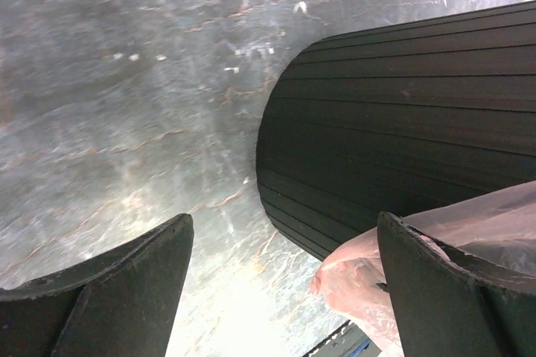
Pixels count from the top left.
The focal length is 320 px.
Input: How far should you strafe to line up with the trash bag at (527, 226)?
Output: 7.6 cm right.
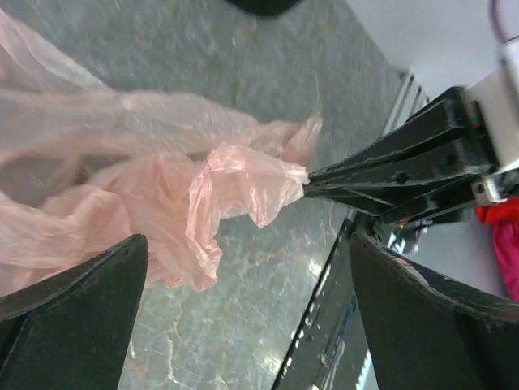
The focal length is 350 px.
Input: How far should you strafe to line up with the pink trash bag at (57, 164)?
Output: 14.6 cm left.
